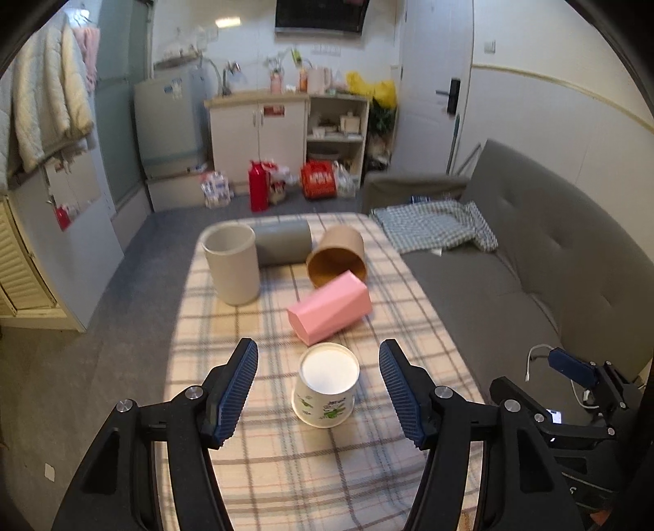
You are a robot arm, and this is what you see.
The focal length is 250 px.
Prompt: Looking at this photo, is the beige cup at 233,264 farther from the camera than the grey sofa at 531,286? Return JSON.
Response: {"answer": false}

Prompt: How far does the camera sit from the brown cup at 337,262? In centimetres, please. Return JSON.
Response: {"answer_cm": 43.6}

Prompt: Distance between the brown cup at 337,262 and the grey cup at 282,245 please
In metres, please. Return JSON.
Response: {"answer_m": 0.100}

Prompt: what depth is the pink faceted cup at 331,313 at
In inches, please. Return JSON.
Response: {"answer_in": 11.9}

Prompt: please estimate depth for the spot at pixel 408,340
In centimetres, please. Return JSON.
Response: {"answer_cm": 33.3}

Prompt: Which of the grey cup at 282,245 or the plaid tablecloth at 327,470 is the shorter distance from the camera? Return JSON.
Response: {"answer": "plaid tablecloth"}

